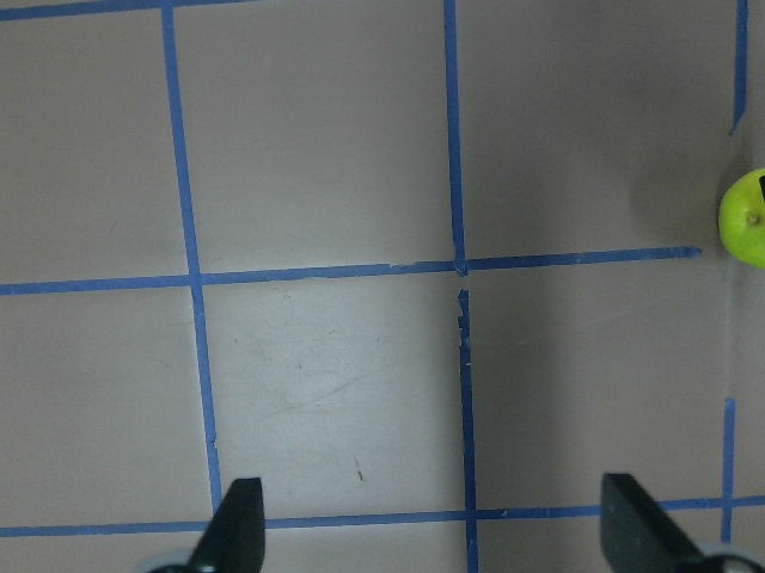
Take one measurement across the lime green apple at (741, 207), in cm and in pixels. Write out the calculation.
Real span: about 6.7 cm
Opposite edges: (741, 178), (741, 260)
Span in the image = 260 - 178 = 82 px
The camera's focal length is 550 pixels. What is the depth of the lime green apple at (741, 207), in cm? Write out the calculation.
Depth = focal length * real span / span in the image = 550 * 6.7 / 82 = 44.9 cm
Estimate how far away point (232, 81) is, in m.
0.474
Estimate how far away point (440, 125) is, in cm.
47.6
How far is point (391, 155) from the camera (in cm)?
48.0
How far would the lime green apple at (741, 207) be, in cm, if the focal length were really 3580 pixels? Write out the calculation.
Depth = focal length * real span / span in the image = 3580 * 6.7 / 82 = 292.5 cm
